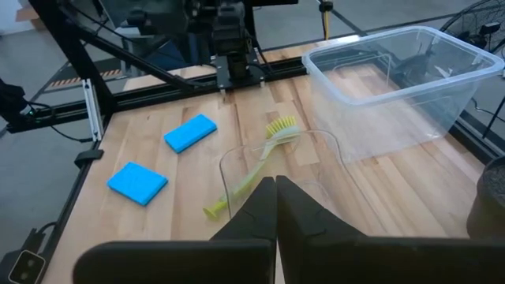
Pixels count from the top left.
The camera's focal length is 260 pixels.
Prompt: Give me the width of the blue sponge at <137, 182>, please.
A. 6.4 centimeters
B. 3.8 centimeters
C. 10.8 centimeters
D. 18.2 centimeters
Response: A

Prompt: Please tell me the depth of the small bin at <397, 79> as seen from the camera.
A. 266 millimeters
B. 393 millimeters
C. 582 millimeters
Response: C

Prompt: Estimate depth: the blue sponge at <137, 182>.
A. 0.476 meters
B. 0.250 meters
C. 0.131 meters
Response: A

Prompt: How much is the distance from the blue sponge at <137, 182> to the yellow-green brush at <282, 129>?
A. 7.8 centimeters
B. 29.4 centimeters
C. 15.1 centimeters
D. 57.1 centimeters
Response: B

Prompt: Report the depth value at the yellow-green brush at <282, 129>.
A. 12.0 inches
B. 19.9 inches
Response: B

